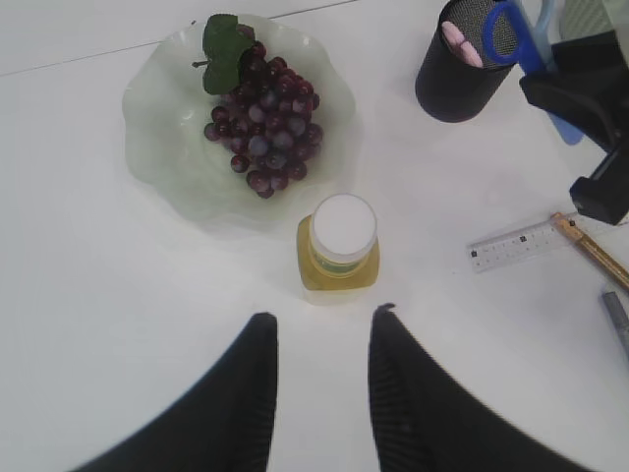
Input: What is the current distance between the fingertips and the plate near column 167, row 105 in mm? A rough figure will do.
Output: 430 mm.
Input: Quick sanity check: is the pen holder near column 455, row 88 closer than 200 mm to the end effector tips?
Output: No.
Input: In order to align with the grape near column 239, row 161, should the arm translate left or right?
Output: Left.
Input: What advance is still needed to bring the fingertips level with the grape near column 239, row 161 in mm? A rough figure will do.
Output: 361 mm.
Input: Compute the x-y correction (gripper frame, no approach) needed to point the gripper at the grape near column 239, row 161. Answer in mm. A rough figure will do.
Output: Left: 79 mm / down: 44 mm.
